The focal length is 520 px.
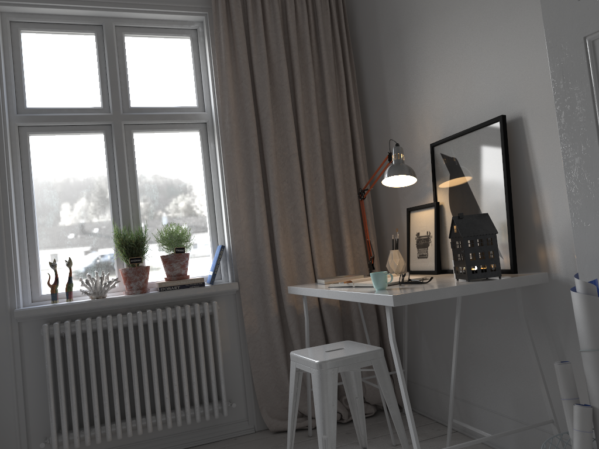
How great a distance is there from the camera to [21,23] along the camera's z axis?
2.73m

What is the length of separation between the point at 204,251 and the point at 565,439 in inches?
77.1

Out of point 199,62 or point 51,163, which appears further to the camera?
point 199,62

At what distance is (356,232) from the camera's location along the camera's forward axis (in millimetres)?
3006

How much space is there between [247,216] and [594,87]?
1795mm

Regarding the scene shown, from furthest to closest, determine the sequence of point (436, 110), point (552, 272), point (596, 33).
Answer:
point (436, 110), point (552, 272), point (596, 33)

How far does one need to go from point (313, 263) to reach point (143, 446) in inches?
50.9

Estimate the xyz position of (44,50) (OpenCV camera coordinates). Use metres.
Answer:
(-1.37, -0.92, 2.78)

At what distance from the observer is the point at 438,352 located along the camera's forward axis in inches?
104

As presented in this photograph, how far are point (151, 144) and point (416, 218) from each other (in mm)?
1517

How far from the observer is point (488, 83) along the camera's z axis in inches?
84.1

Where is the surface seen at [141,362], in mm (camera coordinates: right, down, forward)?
(-780, 691, 2568)

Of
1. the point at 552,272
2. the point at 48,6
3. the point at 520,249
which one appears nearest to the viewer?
the point at 552,272

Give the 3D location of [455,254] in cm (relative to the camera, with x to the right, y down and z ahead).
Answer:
(58, 12, 192)

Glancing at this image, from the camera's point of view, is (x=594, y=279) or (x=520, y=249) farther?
(x=520, y=249)

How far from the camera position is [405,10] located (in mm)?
2666

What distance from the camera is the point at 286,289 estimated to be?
2.79m

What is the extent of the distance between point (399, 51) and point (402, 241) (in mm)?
1025

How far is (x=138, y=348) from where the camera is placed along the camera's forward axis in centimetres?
269

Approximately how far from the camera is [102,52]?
2.86 meters

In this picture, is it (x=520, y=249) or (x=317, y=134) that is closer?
(x=520, y=249)

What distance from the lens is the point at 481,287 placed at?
5.83ft

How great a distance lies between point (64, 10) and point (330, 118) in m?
1.54
